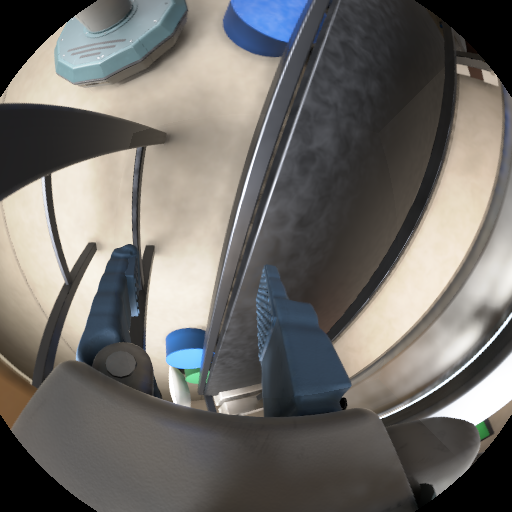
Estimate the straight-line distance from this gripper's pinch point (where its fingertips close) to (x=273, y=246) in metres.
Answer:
0.452

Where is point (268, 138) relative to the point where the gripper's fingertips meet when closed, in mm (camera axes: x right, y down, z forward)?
(32, -341, 279)

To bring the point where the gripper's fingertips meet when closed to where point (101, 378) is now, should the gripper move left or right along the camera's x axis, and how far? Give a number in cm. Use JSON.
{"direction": "left", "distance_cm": 3.5}

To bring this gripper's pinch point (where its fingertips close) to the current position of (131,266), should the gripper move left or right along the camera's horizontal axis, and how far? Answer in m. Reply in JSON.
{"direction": "left", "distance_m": 0.076}

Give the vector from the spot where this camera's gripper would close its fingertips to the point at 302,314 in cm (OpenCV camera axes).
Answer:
(1.8, 0.6, -6.6)

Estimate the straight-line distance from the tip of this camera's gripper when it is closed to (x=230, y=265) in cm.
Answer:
50.5

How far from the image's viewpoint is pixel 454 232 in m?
1.373

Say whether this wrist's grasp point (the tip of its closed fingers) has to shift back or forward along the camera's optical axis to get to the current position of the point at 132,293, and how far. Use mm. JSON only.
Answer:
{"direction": "back", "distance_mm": 60}

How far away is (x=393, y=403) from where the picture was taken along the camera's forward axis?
117mm

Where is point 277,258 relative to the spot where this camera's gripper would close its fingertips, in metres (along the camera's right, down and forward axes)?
(0.072, -0.012, 0.484)

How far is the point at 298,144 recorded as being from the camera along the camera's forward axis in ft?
1.344

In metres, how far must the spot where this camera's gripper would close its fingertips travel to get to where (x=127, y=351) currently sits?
0.111

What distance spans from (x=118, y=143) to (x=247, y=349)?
1116mm

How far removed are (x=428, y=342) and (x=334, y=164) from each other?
529 mm

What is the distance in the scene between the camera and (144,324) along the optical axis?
0.478 meters

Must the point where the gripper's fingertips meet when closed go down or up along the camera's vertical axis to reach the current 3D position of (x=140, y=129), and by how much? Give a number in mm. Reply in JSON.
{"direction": "up", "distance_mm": 255}

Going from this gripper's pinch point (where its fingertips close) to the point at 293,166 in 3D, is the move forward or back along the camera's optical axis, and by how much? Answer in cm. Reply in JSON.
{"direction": "forward", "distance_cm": 30.2}

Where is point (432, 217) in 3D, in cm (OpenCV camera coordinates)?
(254.8, -55.6, 169.0)

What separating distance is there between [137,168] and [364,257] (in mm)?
1044

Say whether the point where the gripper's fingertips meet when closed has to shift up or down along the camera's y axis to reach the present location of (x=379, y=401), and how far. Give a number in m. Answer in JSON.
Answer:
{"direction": "down", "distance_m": 0.159}
